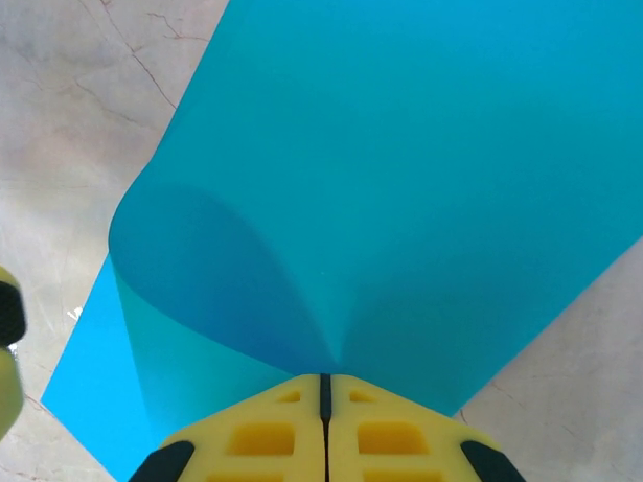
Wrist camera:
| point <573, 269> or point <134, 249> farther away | Point <134, 249>. |
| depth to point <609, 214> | 3 in. |
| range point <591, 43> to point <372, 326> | 3 in. |
